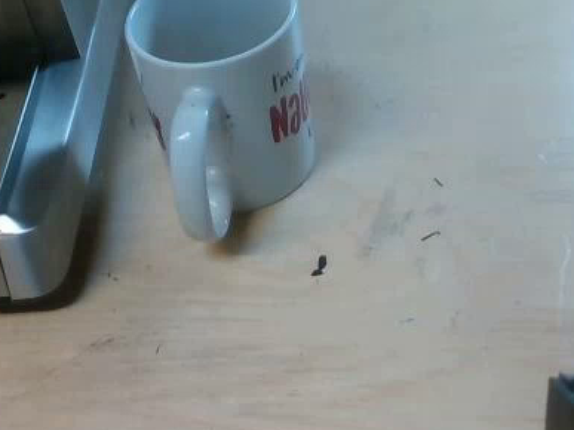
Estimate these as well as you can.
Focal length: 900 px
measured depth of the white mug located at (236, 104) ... 0.42 meters.
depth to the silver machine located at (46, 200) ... 0.42 meters.
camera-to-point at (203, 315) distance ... 0.42 meters.
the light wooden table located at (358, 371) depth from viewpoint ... 0.39 meters.
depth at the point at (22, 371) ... 0.41 meters.
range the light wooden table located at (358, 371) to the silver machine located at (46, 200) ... 0.16 meters.
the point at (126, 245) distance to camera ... 0.46 meters.
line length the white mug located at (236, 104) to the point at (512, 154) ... 0.15 meters.
